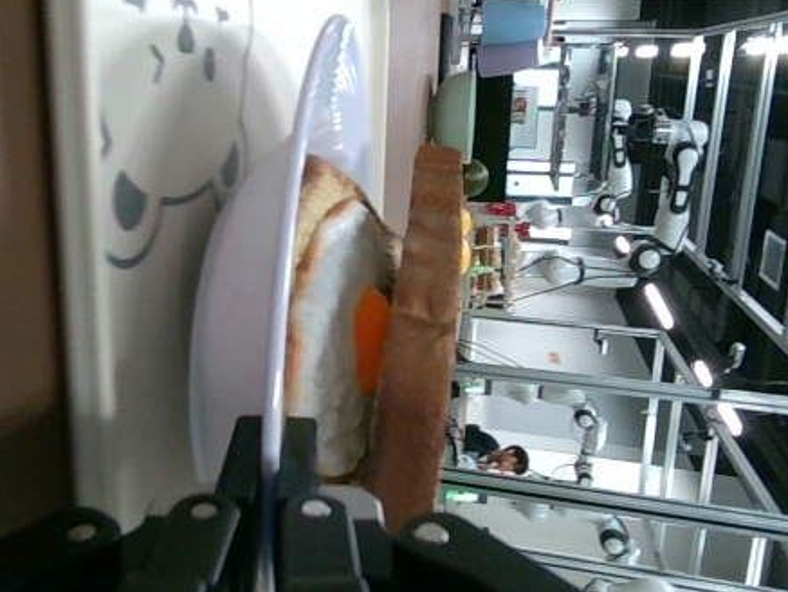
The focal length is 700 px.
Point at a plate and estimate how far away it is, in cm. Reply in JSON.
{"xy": [247, 271], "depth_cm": 16.1}
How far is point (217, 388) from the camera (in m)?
0.163
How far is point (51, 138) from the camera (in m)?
0.148
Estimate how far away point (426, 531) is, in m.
0.110
